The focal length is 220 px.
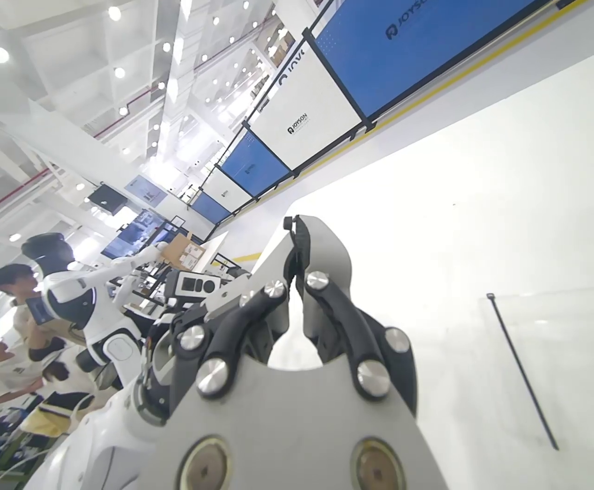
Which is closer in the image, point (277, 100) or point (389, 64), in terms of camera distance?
point (389, 64)

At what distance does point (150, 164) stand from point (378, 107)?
661.6 centimetres

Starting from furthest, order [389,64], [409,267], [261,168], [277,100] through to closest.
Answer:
[261,168]
[277,100]
[389,64]
[409,267]

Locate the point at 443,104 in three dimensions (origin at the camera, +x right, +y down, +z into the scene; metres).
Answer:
(1.071, -0.980, 1.573)

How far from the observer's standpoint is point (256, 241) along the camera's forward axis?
2.522 meters

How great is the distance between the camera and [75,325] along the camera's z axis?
50.34 inches

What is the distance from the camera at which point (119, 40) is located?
15.175ft

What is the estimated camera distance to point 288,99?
2.381 meters

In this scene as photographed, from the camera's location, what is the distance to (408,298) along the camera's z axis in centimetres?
26.4

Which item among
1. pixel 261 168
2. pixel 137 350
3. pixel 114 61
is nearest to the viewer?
pixel 137 350

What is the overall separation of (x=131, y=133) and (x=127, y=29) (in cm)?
226.8

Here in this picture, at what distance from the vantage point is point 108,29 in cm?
433.3

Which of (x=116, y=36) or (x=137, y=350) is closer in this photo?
(x=137, y=350)

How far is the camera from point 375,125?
7.061ft

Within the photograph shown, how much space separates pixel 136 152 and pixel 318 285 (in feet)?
25.897

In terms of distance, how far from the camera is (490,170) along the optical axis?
0.290m

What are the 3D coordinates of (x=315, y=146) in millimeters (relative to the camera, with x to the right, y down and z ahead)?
(192, -1136, 2691)

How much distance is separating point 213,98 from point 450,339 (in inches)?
294.12

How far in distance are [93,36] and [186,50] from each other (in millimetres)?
1817

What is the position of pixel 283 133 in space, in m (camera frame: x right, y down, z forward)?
(-0.221, -1.309, 2.695)

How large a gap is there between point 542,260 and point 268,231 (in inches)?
92.06

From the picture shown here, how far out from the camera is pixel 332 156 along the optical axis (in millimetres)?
2496

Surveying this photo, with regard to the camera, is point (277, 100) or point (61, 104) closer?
point (277, 100)
